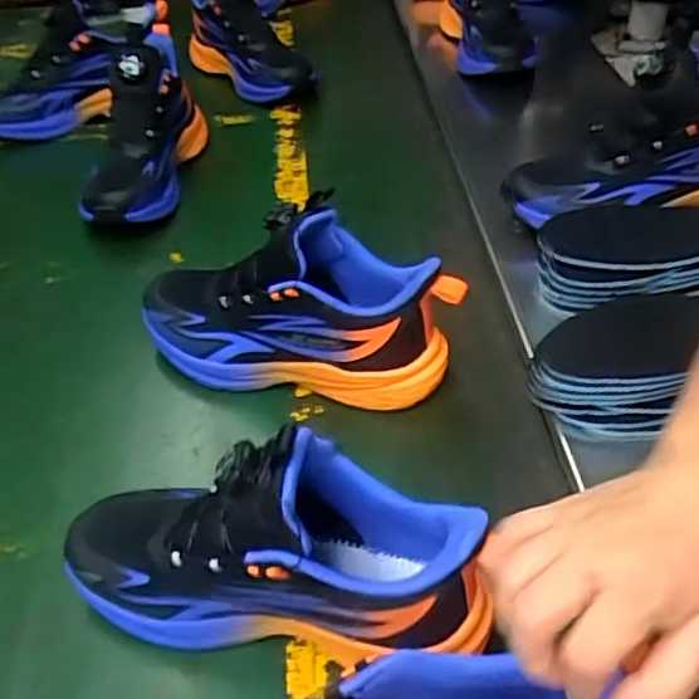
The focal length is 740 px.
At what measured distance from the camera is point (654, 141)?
62.1 centimetres

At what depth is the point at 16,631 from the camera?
1.488ft

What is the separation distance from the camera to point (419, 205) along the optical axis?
794 millimetres

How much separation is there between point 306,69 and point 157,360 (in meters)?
0.505

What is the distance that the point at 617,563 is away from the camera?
278mm

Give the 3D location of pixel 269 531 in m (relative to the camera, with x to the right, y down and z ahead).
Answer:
(-0.037, 0.085, 0.344)

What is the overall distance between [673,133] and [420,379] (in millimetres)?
308

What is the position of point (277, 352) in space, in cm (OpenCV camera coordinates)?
(-5.4, 0.2, 54.6)

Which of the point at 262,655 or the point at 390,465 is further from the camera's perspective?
the point at 390,465

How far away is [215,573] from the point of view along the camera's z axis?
1.226ft

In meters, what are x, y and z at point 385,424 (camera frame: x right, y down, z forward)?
(0.027, 0.056, 0.553)

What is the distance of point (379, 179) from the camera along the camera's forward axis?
32.93 inches

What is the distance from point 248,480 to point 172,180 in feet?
1.643

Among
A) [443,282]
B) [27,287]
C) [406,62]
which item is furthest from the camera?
[406,62]

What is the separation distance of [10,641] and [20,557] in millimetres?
56

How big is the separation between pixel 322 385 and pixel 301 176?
1.137 ft

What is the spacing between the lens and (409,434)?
21.76 inches

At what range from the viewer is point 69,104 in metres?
0.959

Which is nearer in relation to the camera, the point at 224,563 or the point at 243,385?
the point at 224,563

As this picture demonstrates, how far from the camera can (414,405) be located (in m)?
0.550

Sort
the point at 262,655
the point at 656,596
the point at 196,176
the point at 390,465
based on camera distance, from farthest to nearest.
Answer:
the point at 196,176 → the point at 390,465 → the point at 262,655 → the point at 656,596

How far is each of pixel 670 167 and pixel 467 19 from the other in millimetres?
401
